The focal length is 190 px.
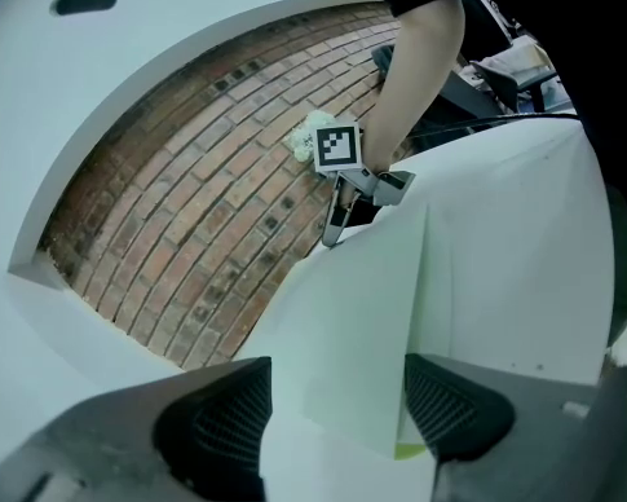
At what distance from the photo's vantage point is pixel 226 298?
0.522 metres

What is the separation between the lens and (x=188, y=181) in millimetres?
475

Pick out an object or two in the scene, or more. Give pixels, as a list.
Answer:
- folder (360, 324)

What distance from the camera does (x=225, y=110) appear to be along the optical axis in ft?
1.611

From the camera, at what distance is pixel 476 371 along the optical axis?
4.8 centimetres

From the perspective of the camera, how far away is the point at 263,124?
532 millimetres

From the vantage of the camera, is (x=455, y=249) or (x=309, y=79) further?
(x=309, y=79)

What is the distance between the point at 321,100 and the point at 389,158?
51.7 centimetres

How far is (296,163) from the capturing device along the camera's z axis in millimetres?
575

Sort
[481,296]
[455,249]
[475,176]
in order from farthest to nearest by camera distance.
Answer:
[475,176]
[455,249]
[481,296]

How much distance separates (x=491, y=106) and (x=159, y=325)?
1.515m

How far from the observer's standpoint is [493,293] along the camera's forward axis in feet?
0.452

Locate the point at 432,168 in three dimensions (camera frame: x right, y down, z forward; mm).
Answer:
(259, -187, 369)

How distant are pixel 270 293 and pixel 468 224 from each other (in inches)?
20.05

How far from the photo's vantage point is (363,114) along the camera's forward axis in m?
0.650

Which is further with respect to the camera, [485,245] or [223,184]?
[223,184]

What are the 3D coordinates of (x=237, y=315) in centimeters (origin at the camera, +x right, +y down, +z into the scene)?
(-22.1, 18.1, 53.2)

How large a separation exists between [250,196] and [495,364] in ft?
1.946
